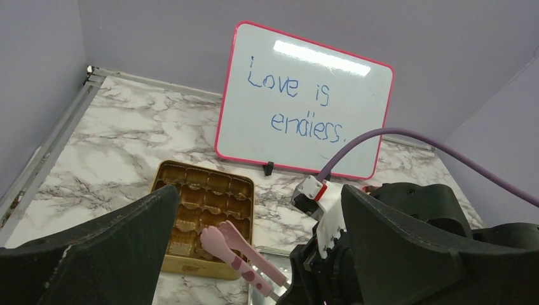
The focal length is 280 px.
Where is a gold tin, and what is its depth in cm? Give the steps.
Location: (216, 192)
Edge pixels: (193, 274), (207, 169)
Apparent size = √((207 − 193)² + (274 − 169)²) = 106 px
Real size ≈ 18.6 cm
Depth = focal length × real size ÷ apparent size = 280 × 18.6 ÷ 106 = 49.1 cm
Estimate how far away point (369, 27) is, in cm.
69.2
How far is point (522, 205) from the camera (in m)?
0.774
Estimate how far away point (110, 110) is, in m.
0.611
